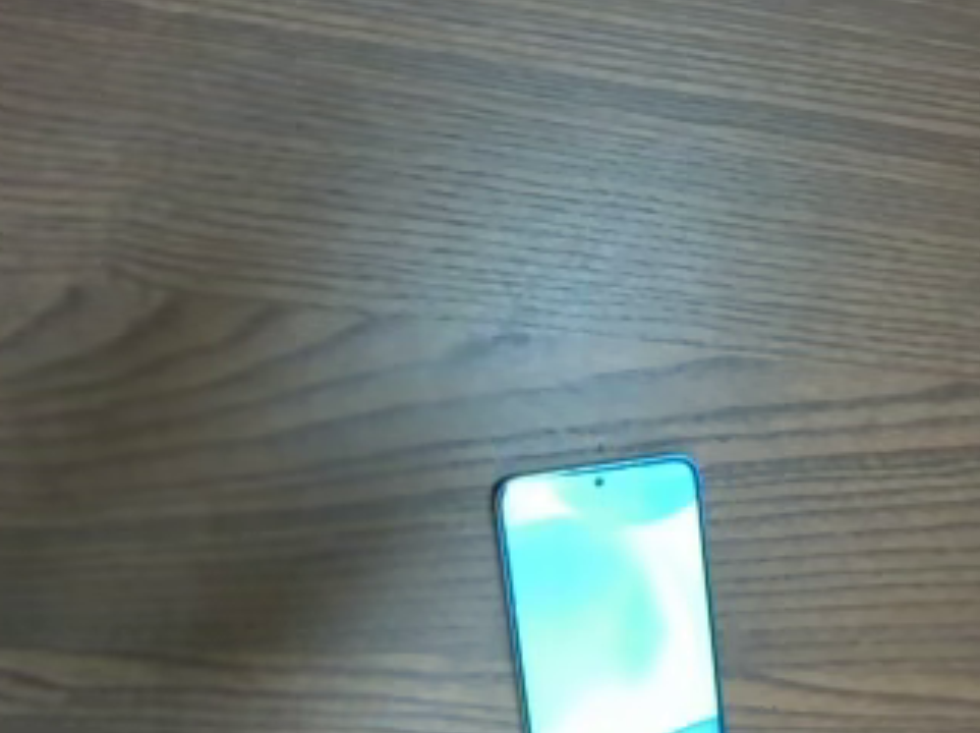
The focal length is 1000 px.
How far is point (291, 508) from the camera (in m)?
0.35
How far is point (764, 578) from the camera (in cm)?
38.7
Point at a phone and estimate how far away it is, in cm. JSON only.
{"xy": [599, 523], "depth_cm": 36.1}
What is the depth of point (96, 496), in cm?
33.2
